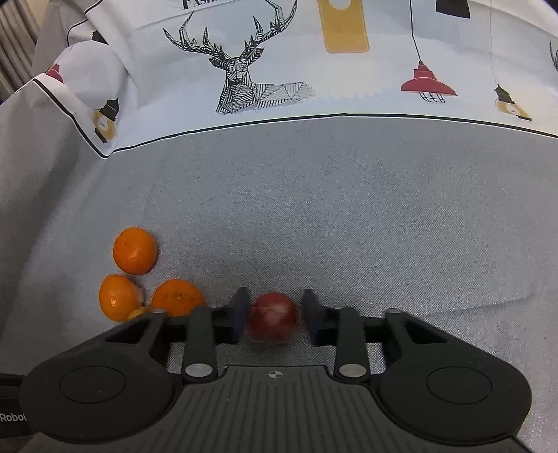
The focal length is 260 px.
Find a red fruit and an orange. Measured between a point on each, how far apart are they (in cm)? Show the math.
Red fruit: pixel (274, 315), depth ~ 13.0 cm
Orange: pixel (134, 250), depth ~ 18.3 cm
Gap across the image ~ 11.4 cm
Depth gap = 18.3 - 13.0 = 5.3 cm
Distance = sqrt(gap across the image**2 + depth gap**2) = sqrt(11.4**2 + 5.3**2) = 12.6 cm
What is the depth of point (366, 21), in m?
0.251
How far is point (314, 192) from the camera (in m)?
0.210
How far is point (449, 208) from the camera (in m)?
0.177
